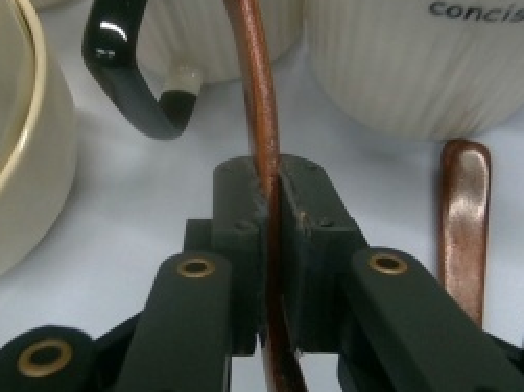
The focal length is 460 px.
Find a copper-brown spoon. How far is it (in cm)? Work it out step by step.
Position in the image: (462, 226)
Endpoints: (441, 231), (487, 232)
Span in the image = √((487 − 441)² + (232 − 231)²) = 46 px
Real span ≈ 1.4 cm
Distance from the camera = focal length × real span / span in the image = 460 × 1.4 / 46 = 14.0 cm
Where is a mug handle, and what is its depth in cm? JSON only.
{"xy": [159, 117], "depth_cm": 13.6}
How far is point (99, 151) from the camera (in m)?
0.187
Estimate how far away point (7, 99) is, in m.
0.114
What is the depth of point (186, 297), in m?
0.064
